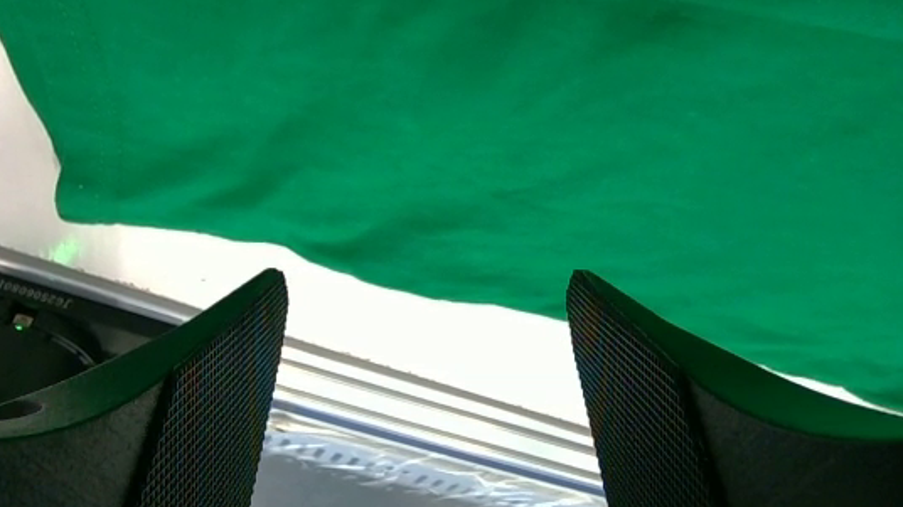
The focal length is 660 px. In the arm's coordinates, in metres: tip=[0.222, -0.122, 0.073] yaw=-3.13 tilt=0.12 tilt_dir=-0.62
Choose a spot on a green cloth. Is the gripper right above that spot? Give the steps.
Green cloth: at (462, 49)
Spot straight below the gripper: (447, 107)
Offset right in the image ≈ 0.003 m
Offset up in the image ≈ 0.021 m
Image right, in the arm's axes = (cos(yaw), sin(yaw)) = (cos(-3.13), sin(-3.13)) = (-1.000, -0.012)
Image up, in the arm's axes = (-sin(yaw), cos(yaw)) = (0.012, -1.000)
Move = offset right × image right + offset up × image up = 0.003 × (-1.000, -0.012) + 0.021 × (0.012, -1.000) = (-0.003, -0.021) m
Goal = tip + move = (0.222, -0.122) + (-0.003, -0.021) = (0.219, -0.143) m
Distance to move = √((-0.003)² + (-0.021)²) = 0.021 m
Lined up (within 0.02 m)? 0.021 ≥ 0.02, so no
